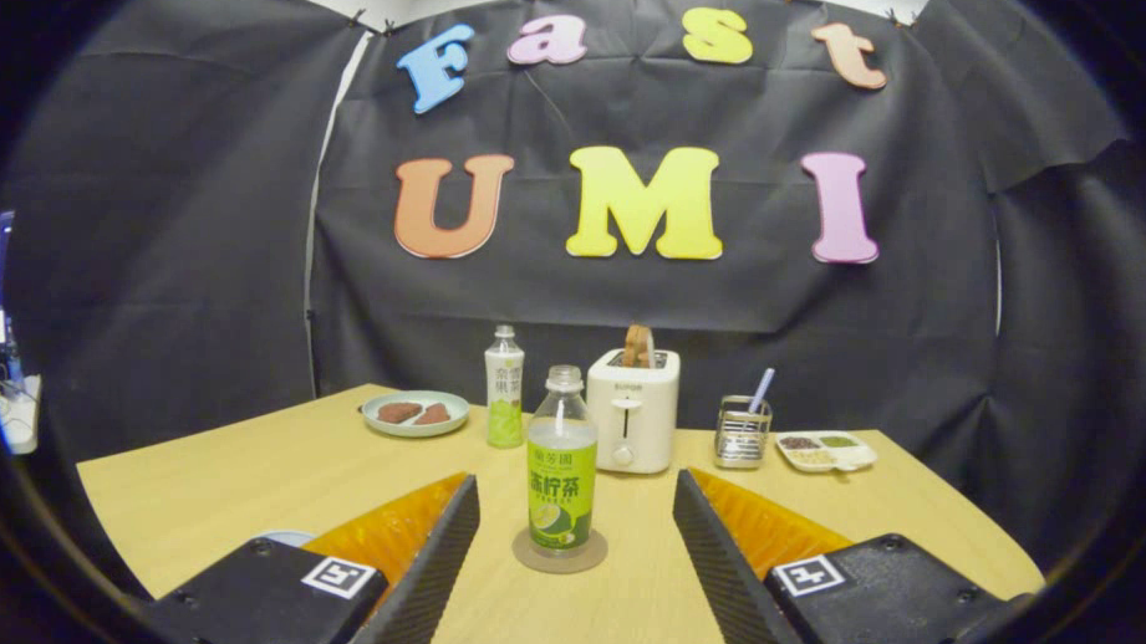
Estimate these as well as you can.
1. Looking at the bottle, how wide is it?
5.4 cm
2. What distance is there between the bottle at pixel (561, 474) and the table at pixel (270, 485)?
37.0 cm
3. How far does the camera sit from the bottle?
29.3 cm
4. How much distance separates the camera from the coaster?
29.4 cm
